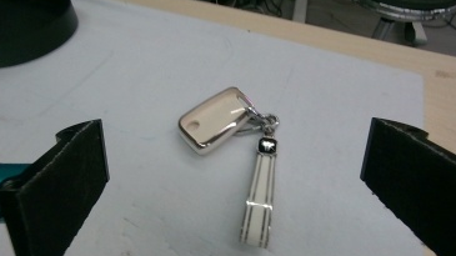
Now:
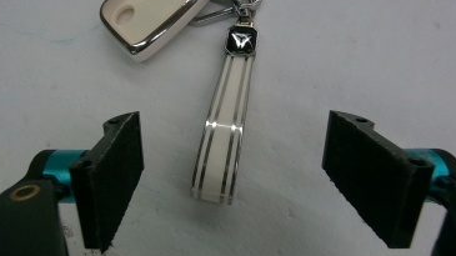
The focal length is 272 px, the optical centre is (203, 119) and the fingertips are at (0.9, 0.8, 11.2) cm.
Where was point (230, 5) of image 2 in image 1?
[259, 125]
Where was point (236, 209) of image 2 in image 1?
out of view
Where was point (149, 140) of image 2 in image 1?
[206, 207]
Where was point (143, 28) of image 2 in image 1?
[205, 134]
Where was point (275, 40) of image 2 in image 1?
[288, 148]
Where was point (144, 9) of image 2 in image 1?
[206, 123]
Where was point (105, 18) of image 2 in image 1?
[182, 126]
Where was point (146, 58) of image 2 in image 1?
[206, 152]
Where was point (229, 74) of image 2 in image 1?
[260, 166]
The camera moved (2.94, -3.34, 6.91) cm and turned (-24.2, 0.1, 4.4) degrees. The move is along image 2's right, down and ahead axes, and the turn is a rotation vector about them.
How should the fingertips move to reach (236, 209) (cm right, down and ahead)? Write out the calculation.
In image 1: out of view, so can't triangulate
Estimated depth ≈ 12.2 cm
Right of the camera = (x - centre x) * depth / focal length = (236 - 203) * 12.2 / 272 = 1.5 cm
Down from the camera = (y - centre y) * depth / focal length = (209 - 119) * 12.2 / 272 = 4.0 cm
Offset = (right, down, depth) - fingertips = (1.5, 4.0, 12.2) - (0.9, 0.8, 11.2) = (0.6, 3.2, 1.0) cm
Between the fingers? no
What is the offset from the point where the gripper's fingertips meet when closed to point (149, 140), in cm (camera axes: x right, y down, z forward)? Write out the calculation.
In image 1: (206, 207)
Lens distortion: small
Without the rotation = (206, 207) rotated by (24.2, -0.1, -4.4) degrees = (208, 89)
Shift in x = 208 - 149 = 59 px
Pixels from centre = 208 - 203 = 5 px
Depth = (focal length * move right - pixels from centre * move ahead) / shift = (272 * 2.94 - 5 * 6.91) / 59 = (799.68 - 34.55) / 59 = 765.13 / 59 = 13.0 cm
Right of the camera = (x - centre x) * depth / focal length = (149 - 203) * 13.0 / 272 = -2.6 cm
Down from the camera = (y - centre y) * depth / focal length = (140 - 119) * 13.0 / 272 = 1.0 cm
Offset = (right, down, depth) - fingertips = (-2.6, 1.0, 13.0) - (0.9, 0.8, 11.2) = (-3.5, 0.2, 1.8) cm
Between the fingers? no
